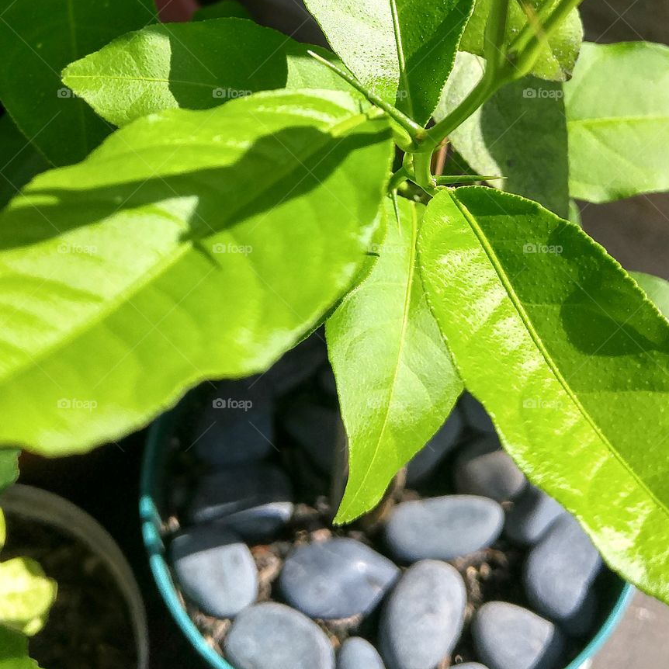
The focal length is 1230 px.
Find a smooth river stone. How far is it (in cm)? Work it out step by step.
Position in the image: (336, 579)
Opposite edges: (280, 582), (399, 574)
Apparent span = √((399 - 280)² + (582 - 574)²) = 119 px
Physical span ≈ 4.4 cm
Depth = focal length · physical span / apparent span = 1230 · 4.4 / 119 = 45.5 cm
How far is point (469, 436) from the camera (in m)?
0.490
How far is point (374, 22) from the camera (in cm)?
32.0
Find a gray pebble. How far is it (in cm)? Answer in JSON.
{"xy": [422, 618], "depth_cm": 44.0}
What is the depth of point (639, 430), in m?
0.275
